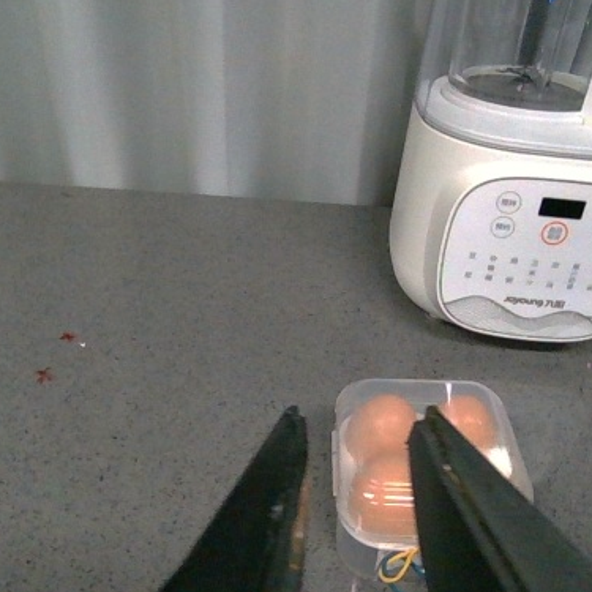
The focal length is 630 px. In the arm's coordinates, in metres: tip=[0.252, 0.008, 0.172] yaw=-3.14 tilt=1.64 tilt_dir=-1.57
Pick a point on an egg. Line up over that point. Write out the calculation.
Egg: at (381, 425)
Going straight down, the gripper lands: below the image
Gap right in the image ~ 0.042 m
Gap up in the image ~ 0.200 m
Image right, in the arm's axes = (cos(yaw), sin(yaw)) = (cos(-3.14), sin(-3.14)) = (-1.000, -0.002)
Image up, in the arm's axes = (-sin(yaw), cos(yaw)) = (0.002, -1.000)
Move = gap right * image right + gap up * image up = 0.042 * (-1.000, -0.002) + 0.200 * (0.002, -1.000) = (-0.042, -0.200) m
Target = tip + move = (0.252, 0.008) + (-0.042, -0.200) = (0.210, -0.192) m
Length of the move = sqrt((-0.042)**2 + (-0.200)**2) = 0.204 m
Lined up to begin with (within 0.02 m)? 0.204 >= 0.02, so no
